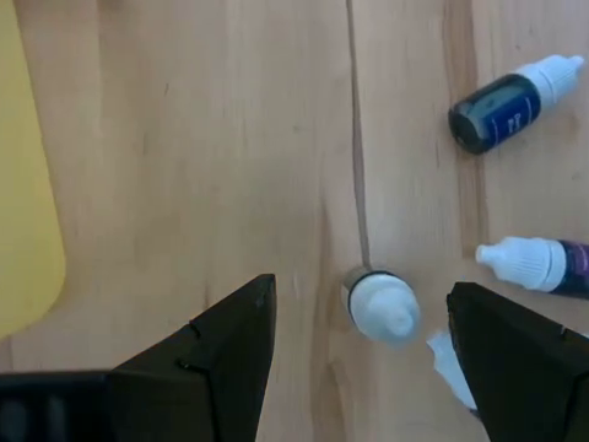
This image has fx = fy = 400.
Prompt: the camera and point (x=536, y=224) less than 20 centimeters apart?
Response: Yes.

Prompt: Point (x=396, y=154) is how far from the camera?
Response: That's 13.7 centimeters.

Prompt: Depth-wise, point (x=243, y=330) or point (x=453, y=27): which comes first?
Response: Point (x=243, y=330) is in front.

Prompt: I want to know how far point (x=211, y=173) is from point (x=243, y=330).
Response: Approximately 7.5 centimeters.

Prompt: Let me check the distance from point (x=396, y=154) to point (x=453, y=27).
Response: Best guess: 5.1 centimeters.

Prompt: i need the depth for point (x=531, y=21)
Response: That's 13.7 centimeters.

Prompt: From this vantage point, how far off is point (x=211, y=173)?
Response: Somewhere near 13.8 centimeters.

